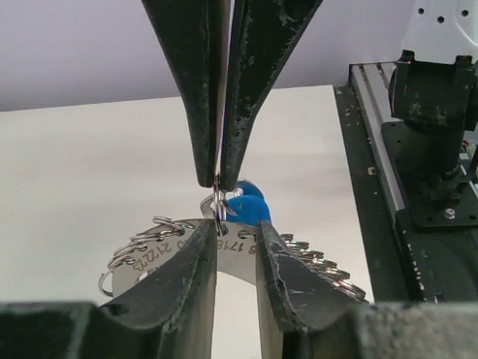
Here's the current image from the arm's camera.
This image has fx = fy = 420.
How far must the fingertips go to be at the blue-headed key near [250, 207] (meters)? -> approx 0.014 meters
